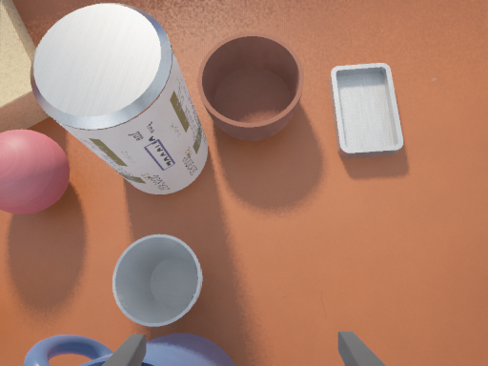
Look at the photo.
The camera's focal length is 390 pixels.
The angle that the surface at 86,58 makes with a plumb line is 90 degrees.
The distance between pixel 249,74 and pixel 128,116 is 16 cm.
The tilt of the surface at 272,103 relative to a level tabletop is 0 degrees.
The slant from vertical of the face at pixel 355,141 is 90 degrees.
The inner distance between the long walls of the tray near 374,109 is 4 cm.
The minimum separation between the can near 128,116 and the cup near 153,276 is 4 cm.
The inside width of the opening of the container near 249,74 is 7 cm.
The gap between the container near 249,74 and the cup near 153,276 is 8 cm.
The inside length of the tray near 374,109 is 6 cm.
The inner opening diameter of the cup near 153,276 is 5 cm.
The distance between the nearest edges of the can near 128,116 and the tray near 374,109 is 9 cm.
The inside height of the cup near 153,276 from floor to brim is 4 cm.
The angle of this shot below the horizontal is 73 degrees.
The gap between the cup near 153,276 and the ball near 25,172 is 7 cm.
